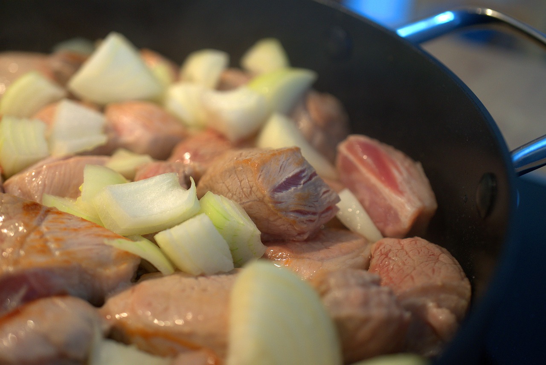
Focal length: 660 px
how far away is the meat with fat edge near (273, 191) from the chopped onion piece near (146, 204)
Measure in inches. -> They're about 1.7 in apart.
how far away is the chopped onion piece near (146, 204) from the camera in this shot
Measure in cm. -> It's about 22.2 cm away.
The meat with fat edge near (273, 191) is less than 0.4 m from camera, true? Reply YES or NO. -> YES
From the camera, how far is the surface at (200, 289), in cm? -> About 20.7 cm from the camera.
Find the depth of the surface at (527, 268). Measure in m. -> It's roughly 0.259 m from the lens.
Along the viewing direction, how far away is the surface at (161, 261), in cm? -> I'd estimate 21.5 cm.
